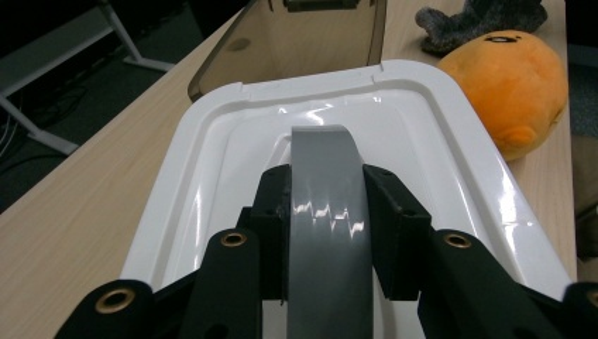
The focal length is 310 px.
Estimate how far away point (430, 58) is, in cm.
45.8
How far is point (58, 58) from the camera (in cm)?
174.5
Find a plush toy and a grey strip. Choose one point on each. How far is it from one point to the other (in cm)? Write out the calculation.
Plush toy: pixel (505, 67), depth ≈ 26.8 cm
Grey strip: pixel (330, 307), depth ≈ 7.9 cm
Gap in the image plane ≈ 21.5 cm
Depth gap = 26.8 − 7.9 = 18.9 cm
Straight-line distance = √(gap in the image plane² + depth gap²) = √(21.5² + 18.9²) = 28.6 cm
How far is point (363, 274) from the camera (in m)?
0.083
